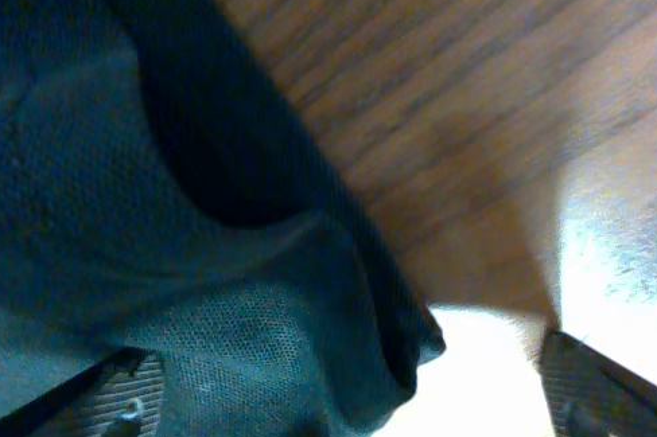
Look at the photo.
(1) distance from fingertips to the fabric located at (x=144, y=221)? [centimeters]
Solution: 5.2
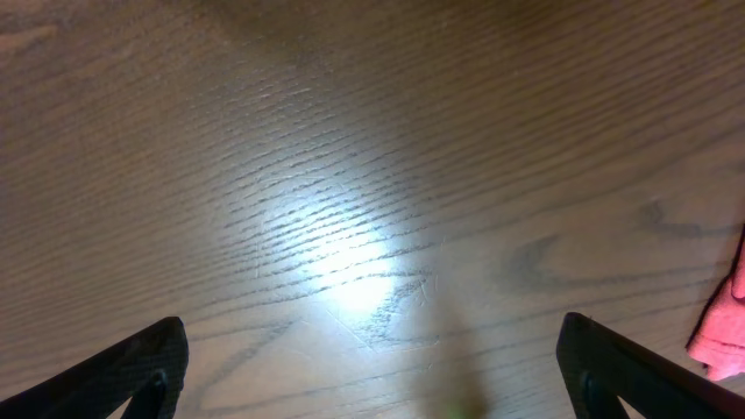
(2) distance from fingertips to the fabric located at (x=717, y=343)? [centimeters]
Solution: 27.2
